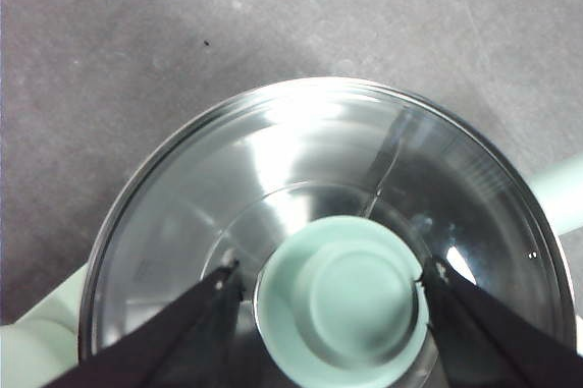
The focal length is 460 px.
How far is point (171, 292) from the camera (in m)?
0.16
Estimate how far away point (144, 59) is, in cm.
32.1
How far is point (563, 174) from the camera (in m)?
0.20
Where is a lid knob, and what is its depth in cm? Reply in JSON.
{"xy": [345, 306], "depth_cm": 11.0}
